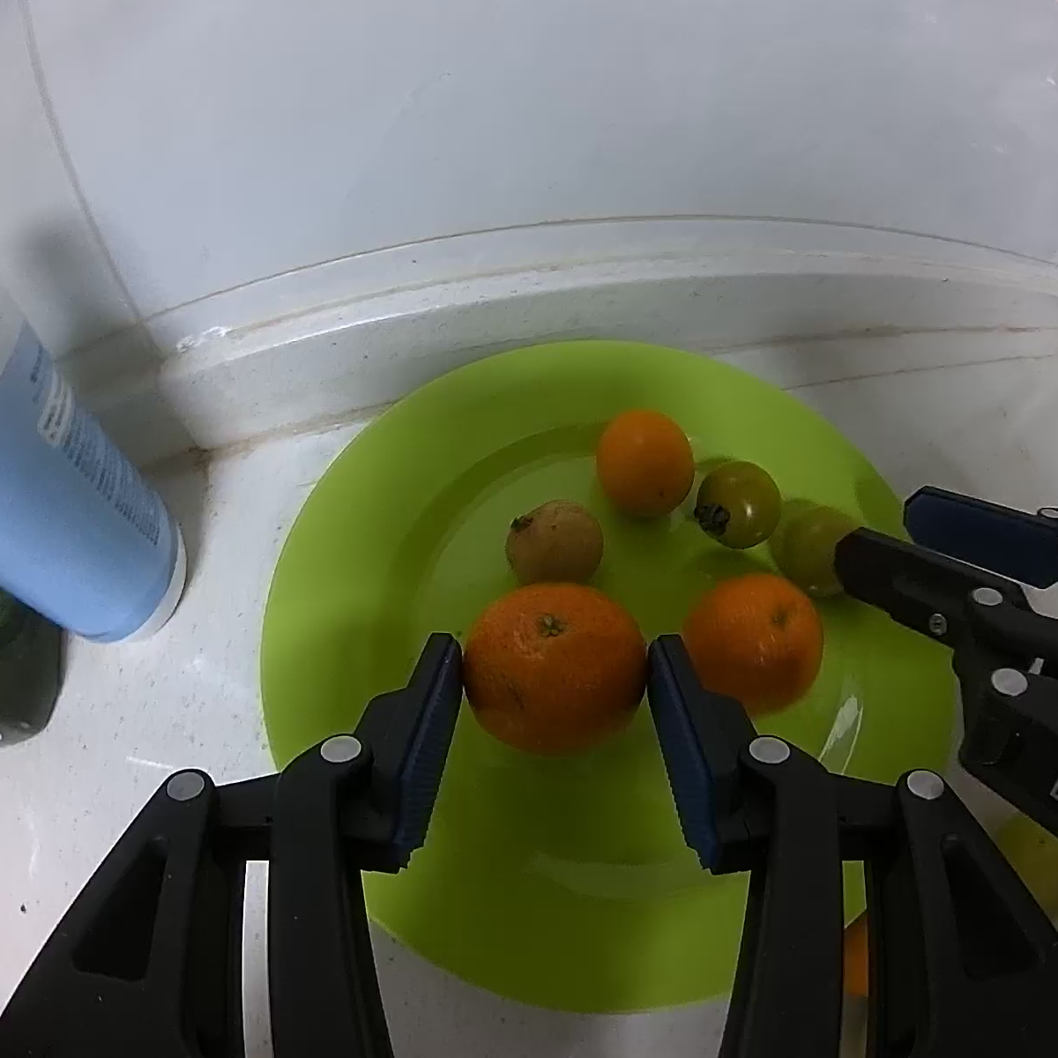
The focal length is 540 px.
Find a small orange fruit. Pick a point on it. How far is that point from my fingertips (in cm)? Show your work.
Where the fingertips would meet: pixel (553, 651), depth ≈ 13.1 cm
Small orange fruit: pixel (553, 658), depth ≈ 10.5 cm
Ahead = object depth − fingertip depth = 10.5 − 13.1 = -2.6 cm
Right of the fingertips ≈ 0.0 cm
Down from the fingertips ≈ -0.6 cm
Straight-line distance = √(ahead² + right² + down²) = √((-2.6)² + 0.0² + (-0.6)²) = 2.7 cm
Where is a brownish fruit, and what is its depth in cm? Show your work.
Location: (553, 542)
Edges: (506, 542), (602, 541)
Apparent size = √((602 − 506)² + (542 − 541)²) = 96 px
Actual size ≈ 2.8 cm
Depth = focal length × actual size / apparent size = 540 × 2.8 / 96 = 15.8 cm
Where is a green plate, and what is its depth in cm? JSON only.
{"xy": [553, 884], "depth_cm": 11.8}
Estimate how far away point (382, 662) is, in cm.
14.6
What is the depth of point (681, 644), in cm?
11.1
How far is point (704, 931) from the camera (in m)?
0.108
